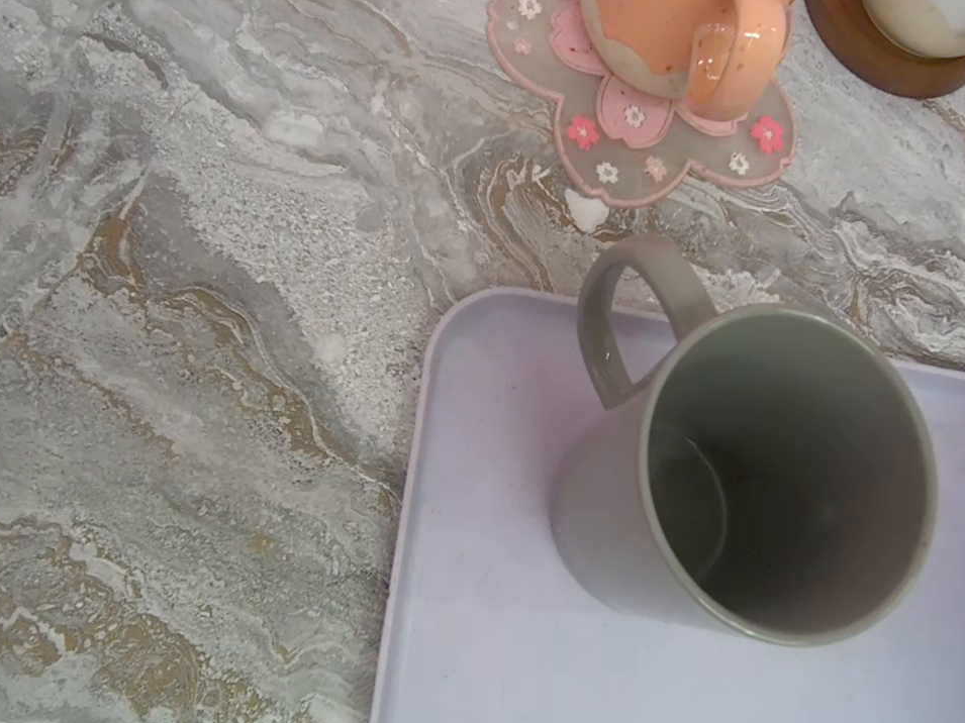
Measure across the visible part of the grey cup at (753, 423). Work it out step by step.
Real size ≈ 7.9 cm
Endpoints: (712, 628), (778, 305)
Size in the image = sqrt((778 - 712)^2 + (628 - 305)^2) = 330 px
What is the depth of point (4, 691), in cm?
23.3
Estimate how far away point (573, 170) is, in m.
0.306
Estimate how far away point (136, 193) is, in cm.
27.4
